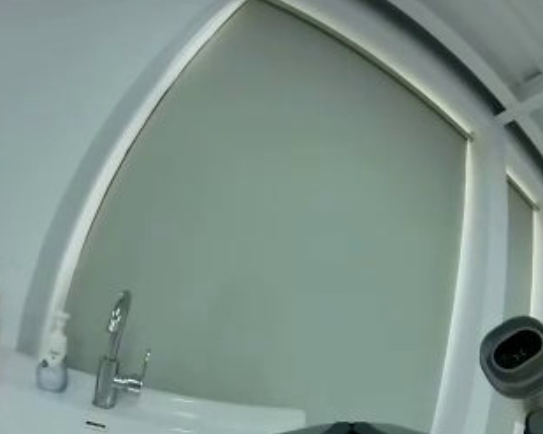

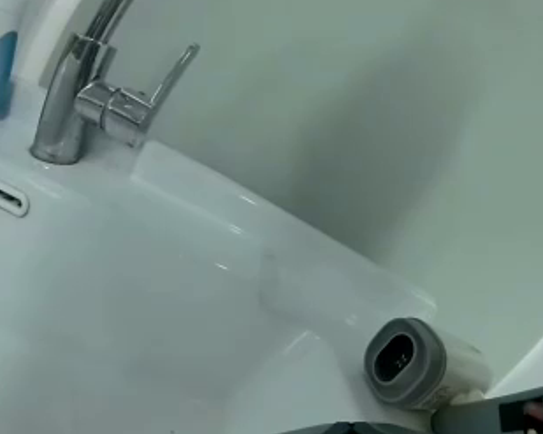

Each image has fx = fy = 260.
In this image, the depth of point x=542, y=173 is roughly 394 millimeters.
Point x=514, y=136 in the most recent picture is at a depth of 387 millimeters.
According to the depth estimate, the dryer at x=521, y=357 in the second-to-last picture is 125 millimeters from the camera.
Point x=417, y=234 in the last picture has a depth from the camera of 452 millimeters.
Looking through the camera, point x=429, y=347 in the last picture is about 139 millimeters away.
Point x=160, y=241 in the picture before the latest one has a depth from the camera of 837 millimeters.
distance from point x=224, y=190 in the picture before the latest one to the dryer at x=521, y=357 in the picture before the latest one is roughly 899 millimeters
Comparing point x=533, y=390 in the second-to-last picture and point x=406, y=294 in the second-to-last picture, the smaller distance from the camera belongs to point x=533, y=390 in the second-to-last picture.
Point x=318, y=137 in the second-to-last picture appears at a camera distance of 1100 millimeters.
